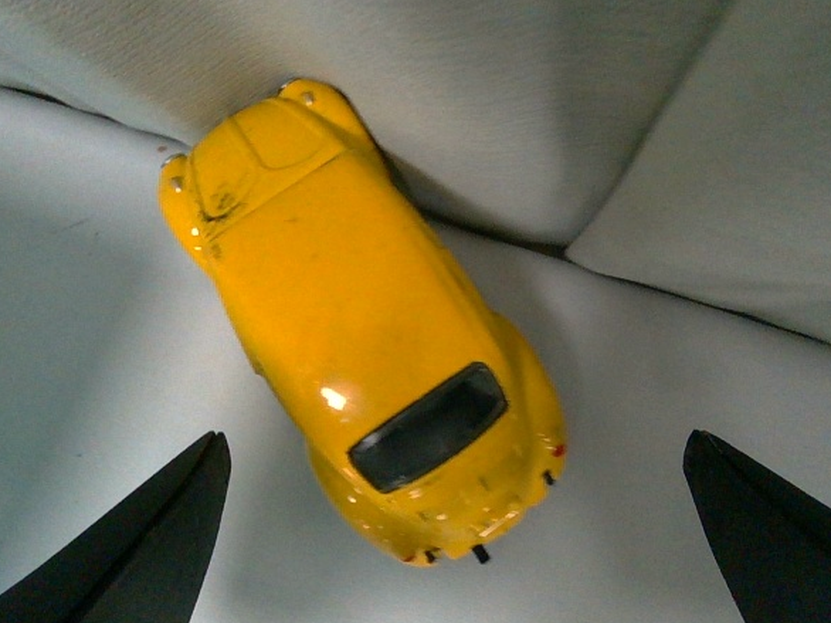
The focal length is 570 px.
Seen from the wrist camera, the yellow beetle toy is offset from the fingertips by 13 mm left.
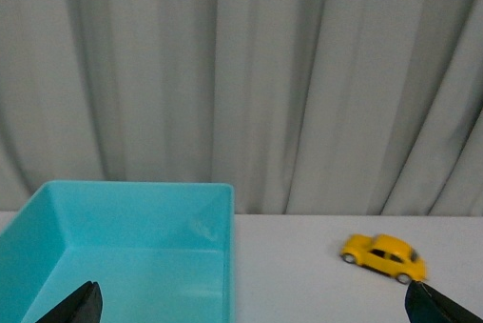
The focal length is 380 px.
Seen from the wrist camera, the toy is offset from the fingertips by 208 mm right.
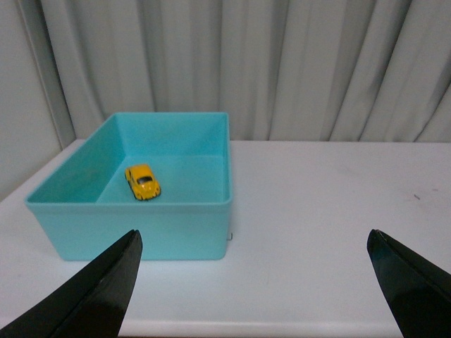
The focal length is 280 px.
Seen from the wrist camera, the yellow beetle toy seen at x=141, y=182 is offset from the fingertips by 151 mm left.
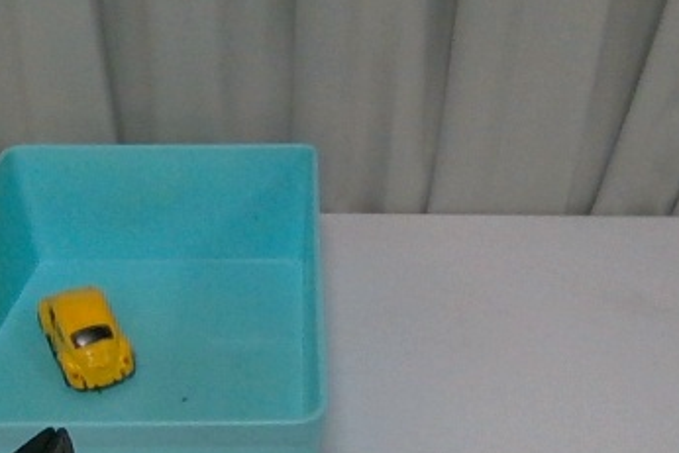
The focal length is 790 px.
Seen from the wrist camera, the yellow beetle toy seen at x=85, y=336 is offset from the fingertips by 146 mm left.
